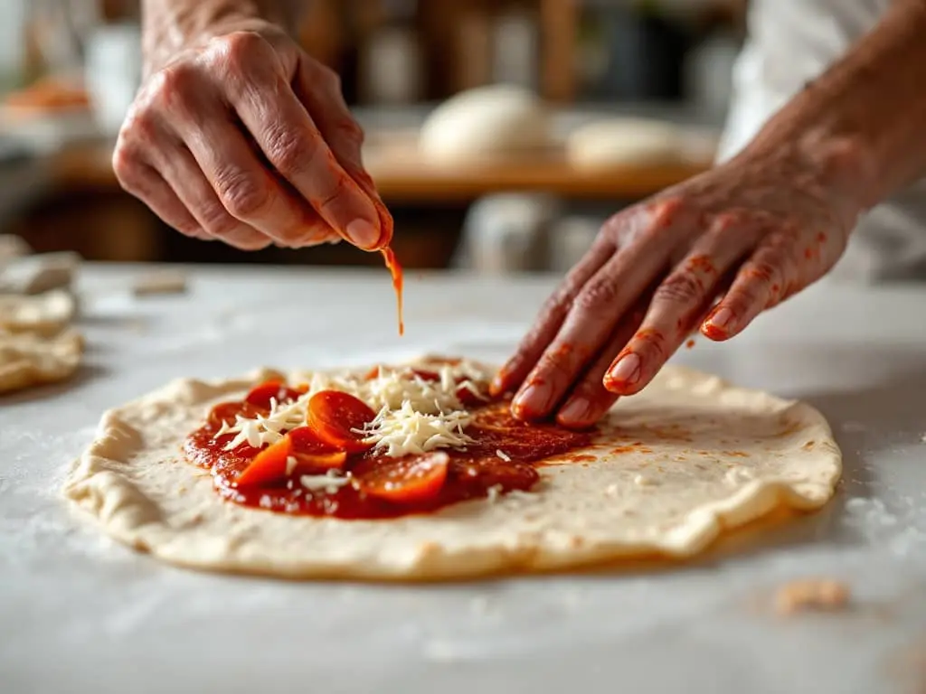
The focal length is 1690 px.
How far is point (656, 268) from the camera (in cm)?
79.0
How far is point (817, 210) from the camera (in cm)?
81.3
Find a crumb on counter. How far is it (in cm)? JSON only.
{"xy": [811, 595], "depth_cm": 59.9}
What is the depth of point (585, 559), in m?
0.623
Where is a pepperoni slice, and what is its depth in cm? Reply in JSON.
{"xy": [408, 478], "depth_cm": 67.1}
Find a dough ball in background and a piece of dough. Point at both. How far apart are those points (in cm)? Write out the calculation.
Dough ball in background: at (638, 144), depth ≈ 152.8 cm
Piece of dough: at (564, 522), depth ≈ 64.8 cm
Difference in the image plane ≈ 27.7 cm
Depth difference = 152.8 − 64.8 = 88.0 cm
Straight-line distance = √(difference in the image plane² + depth difference²) = √(27.7² + 88.0²) = 92.3 cm
